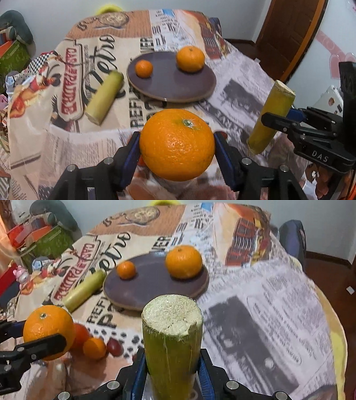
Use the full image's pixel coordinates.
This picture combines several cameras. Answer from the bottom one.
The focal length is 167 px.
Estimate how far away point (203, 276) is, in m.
0.29
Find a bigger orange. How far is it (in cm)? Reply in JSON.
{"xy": [183, 261], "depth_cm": 27.3}
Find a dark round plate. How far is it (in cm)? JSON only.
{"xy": [148, 285], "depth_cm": 30.3}
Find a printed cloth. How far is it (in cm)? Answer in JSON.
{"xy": [269, 302], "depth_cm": 23.5}
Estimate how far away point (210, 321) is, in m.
0.23
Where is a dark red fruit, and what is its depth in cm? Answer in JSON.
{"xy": [115, 346], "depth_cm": 21.0}
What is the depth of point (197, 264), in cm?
27.8
